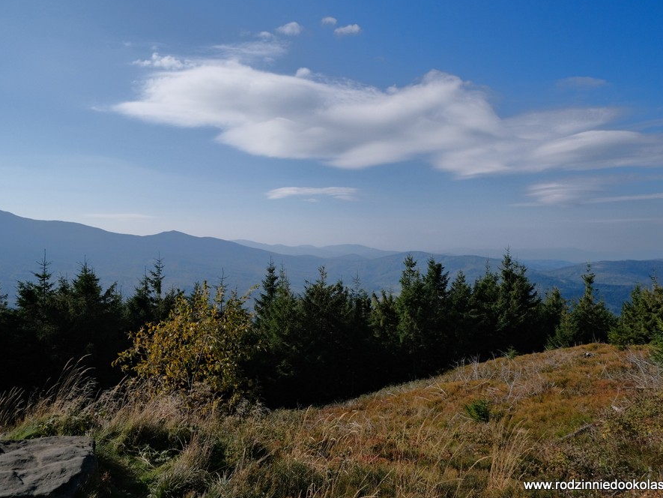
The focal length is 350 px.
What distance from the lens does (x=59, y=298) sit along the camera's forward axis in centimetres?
2711

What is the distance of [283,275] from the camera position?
142ft

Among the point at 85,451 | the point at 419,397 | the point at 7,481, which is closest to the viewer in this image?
the point at 7,481

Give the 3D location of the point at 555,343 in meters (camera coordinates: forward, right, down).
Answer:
(38.10, 25.08, 10.60)

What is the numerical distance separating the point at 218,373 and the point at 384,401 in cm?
915

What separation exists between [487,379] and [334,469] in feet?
49.1

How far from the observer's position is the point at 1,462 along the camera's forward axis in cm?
400

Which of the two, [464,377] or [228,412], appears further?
[464,377]

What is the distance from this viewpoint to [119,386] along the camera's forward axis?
23.2ft

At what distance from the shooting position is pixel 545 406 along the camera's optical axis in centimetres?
1186

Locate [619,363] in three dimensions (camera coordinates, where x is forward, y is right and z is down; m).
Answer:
(15.79, 13.45, 5.37)

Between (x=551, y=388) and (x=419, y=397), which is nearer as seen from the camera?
(x=551, y=388)

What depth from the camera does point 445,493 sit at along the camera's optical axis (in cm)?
417

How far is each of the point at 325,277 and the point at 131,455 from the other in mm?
30035

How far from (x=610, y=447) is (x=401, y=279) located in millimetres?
30812

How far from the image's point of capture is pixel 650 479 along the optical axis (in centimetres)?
491

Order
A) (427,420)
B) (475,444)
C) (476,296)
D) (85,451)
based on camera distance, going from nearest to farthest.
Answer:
(85,451) < (475,444) < (427,420) < (476,296)

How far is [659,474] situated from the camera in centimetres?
497

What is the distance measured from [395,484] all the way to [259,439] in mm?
2279

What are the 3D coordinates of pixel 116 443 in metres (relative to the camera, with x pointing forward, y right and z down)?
(5.12, -3.06, 2.79)

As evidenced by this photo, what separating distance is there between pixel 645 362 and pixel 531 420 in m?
5.97

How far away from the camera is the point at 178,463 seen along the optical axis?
14.4 ft
